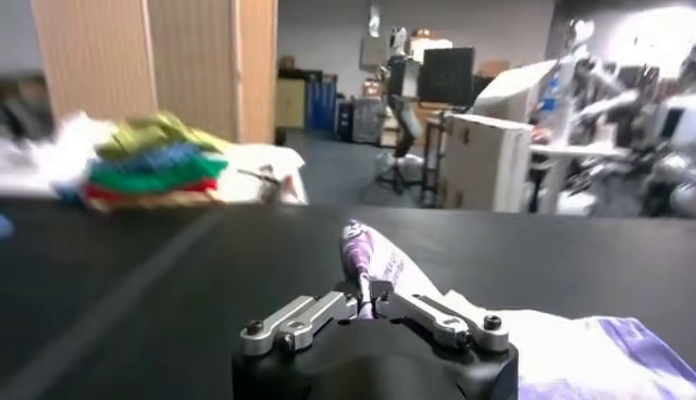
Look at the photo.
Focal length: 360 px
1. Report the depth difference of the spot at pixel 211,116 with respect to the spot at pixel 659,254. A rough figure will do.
157 cm
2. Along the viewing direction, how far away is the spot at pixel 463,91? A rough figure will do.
210 cm
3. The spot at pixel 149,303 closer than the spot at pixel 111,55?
yes
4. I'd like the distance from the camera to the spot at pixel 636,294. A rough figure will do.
40 cm
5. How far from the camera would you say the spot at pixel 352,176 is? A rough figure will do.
414 cm
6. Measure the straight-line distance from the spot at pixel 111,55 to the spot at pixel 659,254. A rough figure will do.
234 cm
